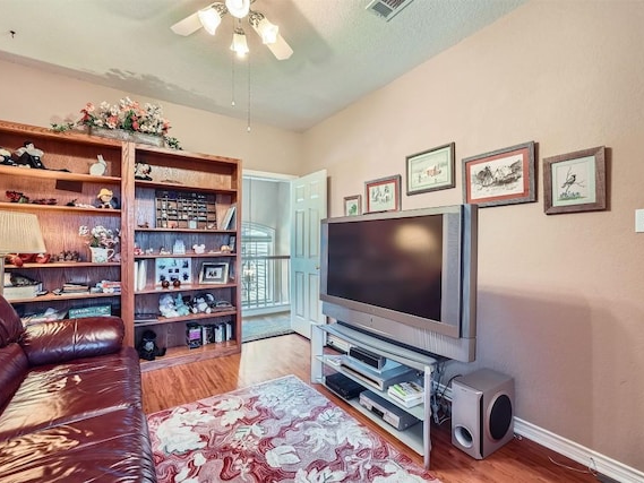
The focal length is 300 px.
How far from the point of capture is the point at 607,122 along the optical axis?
1.61 metres

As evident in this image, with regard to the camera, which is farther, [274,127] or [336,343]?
[274,127]

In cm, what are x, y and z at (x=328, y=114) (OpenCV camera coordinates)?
(7, -149, 358)

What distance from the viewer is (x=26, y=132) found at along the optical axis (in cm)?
232

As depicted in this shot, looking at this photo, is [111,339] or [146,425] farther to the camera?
[111,339]

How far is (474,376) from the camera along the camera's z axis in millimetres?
1847

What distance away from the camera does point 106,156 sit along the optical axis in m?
2.81

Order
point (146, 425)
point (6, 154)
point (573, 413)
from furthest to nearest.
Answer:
point (6, 154) > point (573, 413) > point (146, 425)

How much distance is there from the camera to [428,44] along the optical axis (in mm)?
2300

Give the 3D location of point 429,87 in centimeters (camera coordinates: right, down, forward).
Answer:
(87, -125, 250)

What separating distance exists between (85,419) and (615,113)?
2.83 m

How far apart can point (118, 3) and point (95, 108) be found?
4.04ft

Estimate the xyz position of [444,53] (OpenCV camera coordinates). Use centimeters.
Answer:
(94, -145, 238)

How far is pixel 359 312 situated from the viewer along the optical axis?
2182 mm

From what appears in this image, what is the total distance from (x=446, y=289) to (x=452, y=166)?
1.11 metres

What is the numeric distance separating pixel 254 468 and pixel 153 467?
2.19ft

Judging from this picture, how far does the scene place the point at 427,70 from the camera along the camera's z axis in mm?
2513

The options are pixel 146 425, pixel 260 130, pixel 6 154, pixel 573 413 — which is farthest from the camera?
pixel 260 130

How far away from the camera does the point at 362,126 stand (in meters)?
3.17

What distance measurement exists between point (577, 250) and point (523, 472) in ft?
3.94

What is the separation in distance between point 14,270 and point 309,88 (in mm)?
3008

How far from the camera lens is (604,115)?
63.6 inches

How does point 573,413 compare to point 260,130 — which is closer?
point 573,413
